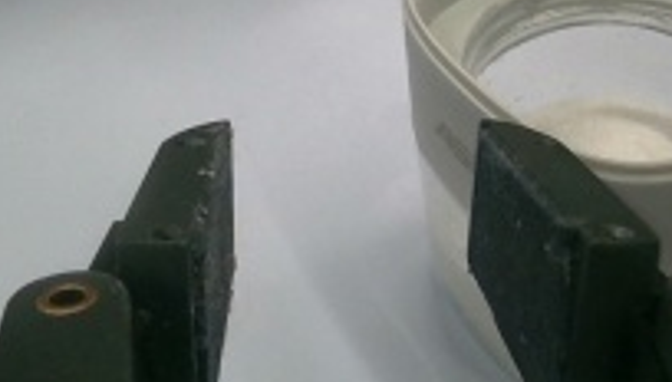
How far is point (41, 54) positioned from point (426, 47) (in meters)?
0.237

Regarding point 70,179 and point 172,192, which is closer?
point 172,192

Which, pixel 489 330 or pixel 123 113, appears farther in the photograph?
pixel 123 113

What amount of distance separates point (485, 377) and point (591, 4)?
0.100 m

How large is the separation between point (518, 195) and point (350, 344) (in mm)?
131

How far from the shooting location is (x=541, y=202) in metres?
0.082

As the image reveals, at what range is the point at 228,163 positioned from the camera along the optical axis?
10.9cm

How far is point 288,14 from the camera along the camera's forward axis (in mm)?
302

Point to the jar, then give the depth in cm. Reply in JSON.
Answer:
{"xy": [604, 47], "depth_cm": 26.0}

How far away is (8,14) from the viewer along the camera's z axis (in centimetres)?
33.8

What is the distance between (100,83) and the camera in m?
0.296

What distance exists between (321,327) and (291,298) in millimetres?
14

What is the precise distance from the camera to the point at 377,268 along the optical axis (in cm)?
22.3

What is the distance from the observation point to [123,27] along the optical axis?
31.6 cm

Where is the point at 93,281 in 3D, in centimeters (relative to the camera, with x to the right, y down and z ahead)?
(-2.5, 0.9, 7.2)

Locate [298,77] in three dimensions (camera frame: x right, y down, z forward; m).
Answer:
(-0.015, -0.045, 0.279)

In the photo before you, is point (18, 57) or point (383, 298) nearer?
point (383, 298)

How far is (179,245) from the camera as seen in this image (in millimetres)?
73
